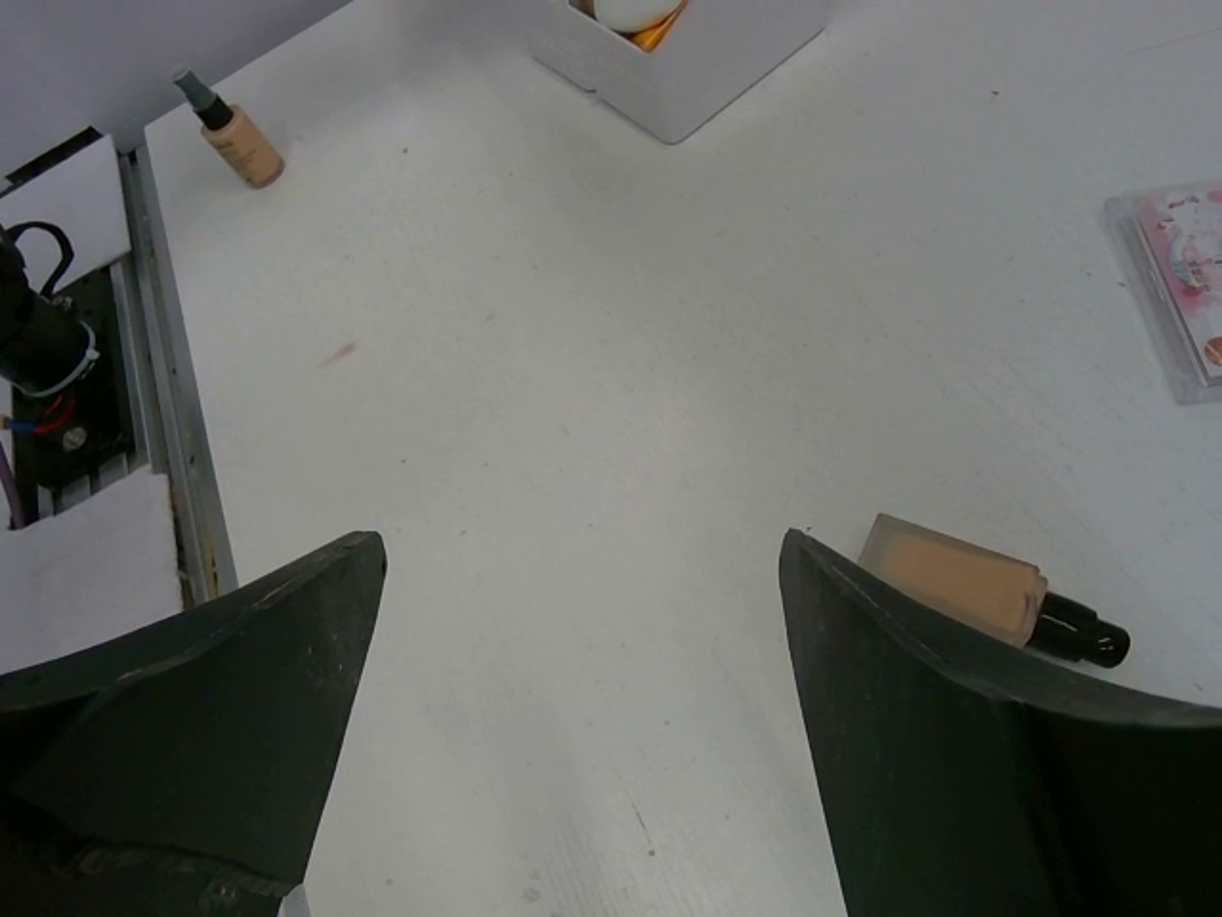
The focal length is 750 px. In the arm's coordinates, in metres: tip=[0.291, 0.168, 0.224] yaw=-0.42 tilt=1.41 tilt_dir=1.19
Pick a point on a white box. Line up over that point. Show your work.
White box: at (722, 46)
Going straight down, the gripper lands at: (715, 738)
Gap right in the image ≈ 0.037 m
Gap up in the image ≈ 0.390 m
Image right, in the arm's axes = (cos(yaw), sin(yaw)) = (cos(-0.42), sin(-0.42)) = (0.913, -0.408)
Image up, in the arm's axes = (-sin(yaw), cos(yaw)) = (0.408, 0.913)
Move = gap right × image right + gap up × image up = 0.037 × (0.913, -0.408) + 0.390 × (0.408, 0.913) = (0.193, 0.341) m
New position = tip + move = (0.291, 0.168) + (0.193, 0.341) = (0.484, 0.509) m
Distance to move = √(0.193² + 0.341²) = 0.392 m
Lined up before the move (within 0.02 m)? 0.392 ≥ 0.02, so no
